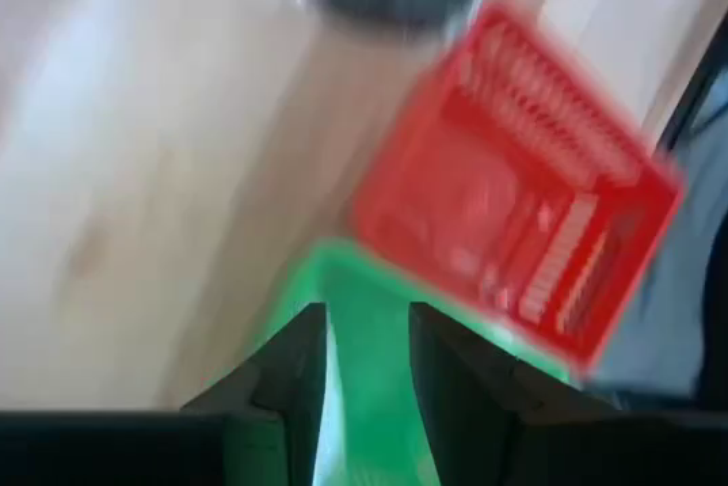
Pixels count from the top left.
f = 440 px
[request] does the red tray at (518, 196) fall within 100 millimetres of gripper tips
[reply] No.
